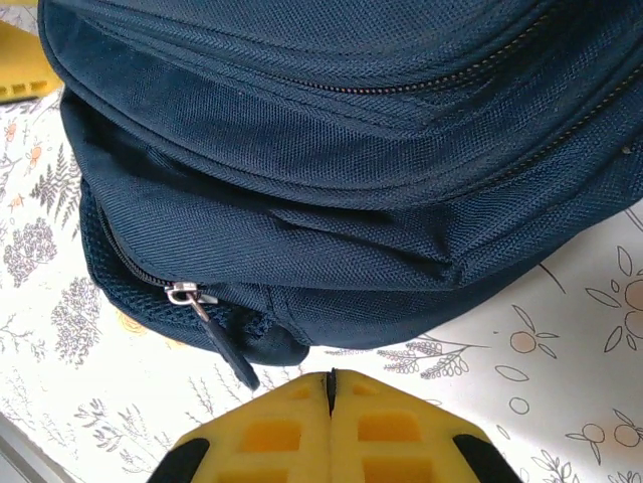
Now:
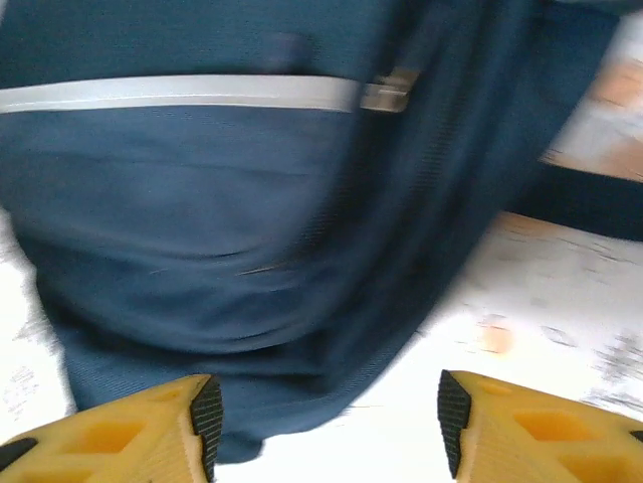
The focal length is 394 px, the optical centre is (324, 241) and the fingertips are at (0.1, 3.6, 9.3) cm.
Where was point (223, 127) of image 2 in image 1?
out of view
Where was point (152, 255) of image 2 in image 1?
[242, 71]
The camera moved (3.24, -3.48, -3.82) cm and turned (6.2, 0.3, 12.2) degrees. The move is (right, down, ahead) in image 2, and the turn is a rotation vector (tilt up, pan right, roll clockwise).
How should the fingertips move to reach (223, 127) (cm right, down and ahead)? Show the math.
Match in image 1: out of view, so can't triangulate
Depth by eye ≈ 13.3 cm
Right of the camera = (x − centre x) × depth / focal length = (223 − 324) × 13.3 / 394 = -3.4 cm
Down from the camera = (y − centre y) × depth / focal length = (127 − 241) × 13.3 / 394 = -3.8 cm
From the fingertips = (right, down, depth) − fingertips = (-3.4, -3.8, 13.3) − (0.1, 3.6, 9.3) = (-3.5, -7.4, 4.0) cm
Between the fingers? no
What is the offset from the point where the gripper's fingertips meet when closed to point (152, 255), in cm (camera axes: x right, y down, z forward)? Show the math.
Match in image 1: (242, 71)
Lens distortion: small
With the camera's turn undone = (242, 71) rotated by (-6.2, -0.3, -12.2) degrees = (214, 139)
Shift in y = 139 − 255 = -116 px
Pixels from centre = 139 − 241 = -102 px
Depth = (focal length × move down − pixels from centre × move ahead) / shift = (394 × (-3.48) − (-102) × (-3.82)) / (-116) = (-1371.12 − 389.64) / (-116) = -1760.76 / (-116) = 15.2 cm
Right of the camera = (x − centre x) × depth / focal length = (152 − 324) × 15.2 / 394 = -6.6 cm
Down from the camera = (y − centre y) × depth / focal length = (255 − 241) × 15.2 / 394 = 0.5 cm
From the fingertips = (right, down, depth) − fingertips = (-6.6, 0.5, 15.2) − (0.1, 3.6, 9.3) = (-6.7, -3.1, 5.9) cm
Between the fingers? no
